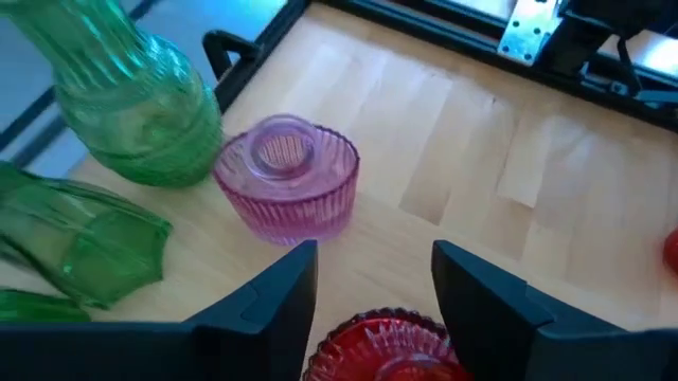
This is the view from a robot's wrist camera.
[request] How far must I push the gripper forward so the fingertips line up with the pink vase located at <288, 177>?
(A) 4.0 cm
(B) 14.2 cm
(C) 7.5 cm
(D) 26.8 cm
[reply] (A) 4.0 cm
[request] How far sideways must you move the gripper to be aligned with the green vase located at <134, 101>?
(A) left: 10.2 cm
(B) right: 10.2 cm
[reply] (A) left: 10.2 cm
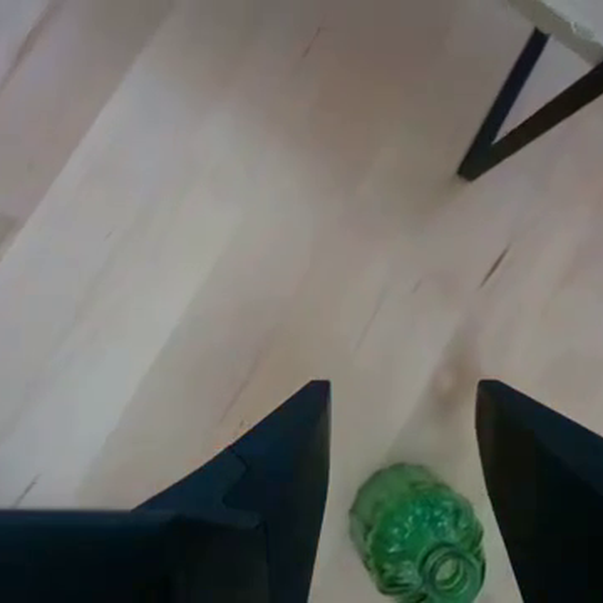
[request] How far must I push the gripper forward so the fingertips line up with the green vase?
(A) 11.3 cm
(B) 24.8 cm
(C) 119.4 cm
(D) 54.4 cm
[reply] (A) 11.3 cm
[request] How far sideways must you move the gripper to be aligned with the green vase?
(A) left: 2.2 cm
(B) right: 2.2 cm
[reply] (B) right: 2.2 cm
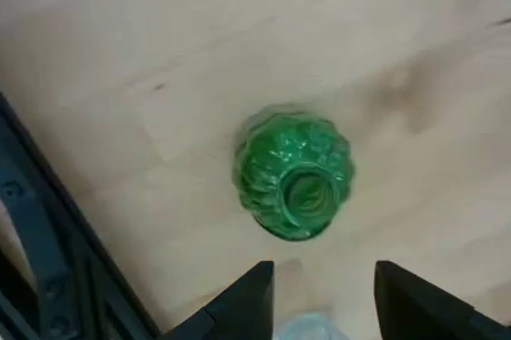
[request] How far must I push the gripper forward so the fingertips line up with the small green vase located at <295, 188>?
(A) 4.0 cm
(B) 7.7 cm
[reply] (B) 7.7 cm
[request] How far sideways must you move the gripper to be aligned with the small green vase located at <295, 188>? Answer in cm.
[reply] left: 0.7 cm
